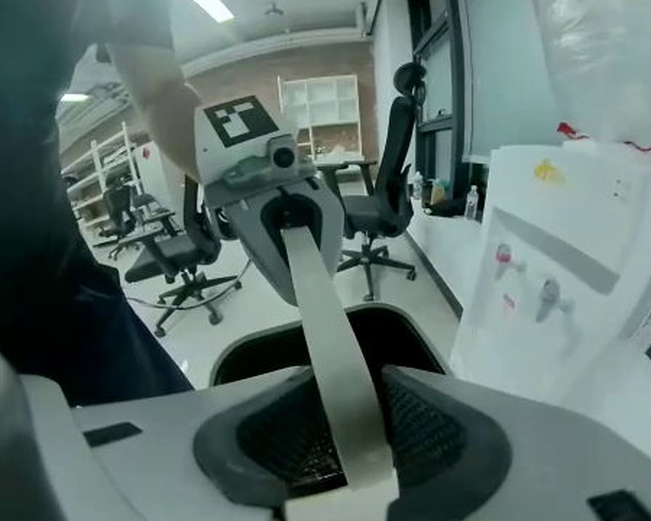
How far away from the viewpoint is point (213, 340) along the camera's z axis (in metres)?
1.120

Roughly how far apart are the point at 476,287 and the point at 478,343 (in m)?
0.130

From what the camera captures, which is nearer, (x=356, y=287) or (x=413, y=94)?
(x=413, y=94)

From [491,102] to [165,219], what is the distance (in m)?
2.248

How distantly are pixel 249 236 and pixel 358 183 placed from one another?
3.309 m

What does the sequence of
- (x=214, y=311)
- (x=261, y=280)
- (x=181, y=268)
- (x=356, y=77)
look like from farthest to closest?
(x=356, y=77) > (x=261, y=280) > (x=214, y=311) > (x=181, y=268)

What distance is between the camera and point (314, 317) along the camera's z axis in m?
0.112

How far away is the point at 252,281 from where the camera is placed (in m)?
1.614

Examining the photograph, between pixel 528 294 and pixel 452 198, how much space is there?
1.424m

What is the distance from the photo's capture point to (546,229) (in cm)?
19.4

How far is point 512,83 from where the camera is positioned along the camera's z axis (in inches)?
26.69

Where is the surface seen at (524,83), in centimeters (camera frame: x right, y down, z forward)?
(91.6, -86.1, 60.5)

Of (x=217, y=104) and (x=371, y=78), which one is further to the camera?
(x=371, y=78)

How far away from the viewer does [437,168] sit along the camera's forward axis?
80.02 inches

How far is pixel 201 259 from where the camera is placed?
1.202 m

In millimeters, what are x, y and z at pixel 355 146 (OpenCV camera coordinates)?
(416, -1712, 3038)

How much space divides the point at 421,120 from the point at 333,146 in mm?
1472

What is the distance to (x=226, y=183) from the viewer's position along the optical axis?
179 mm

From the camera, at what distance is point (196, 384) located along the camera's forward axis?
88.1 centimetres

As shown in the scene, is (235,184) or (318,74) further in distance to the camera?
(318,74)

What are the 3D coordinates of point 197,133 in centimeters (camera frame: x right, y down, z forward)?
(-10.9, -10.3, 15.6)

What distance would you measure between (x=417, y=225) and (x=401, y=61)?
1783 mm

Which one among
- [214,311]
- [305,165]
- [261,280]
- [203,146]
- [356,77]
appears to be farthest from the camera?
[356,77]
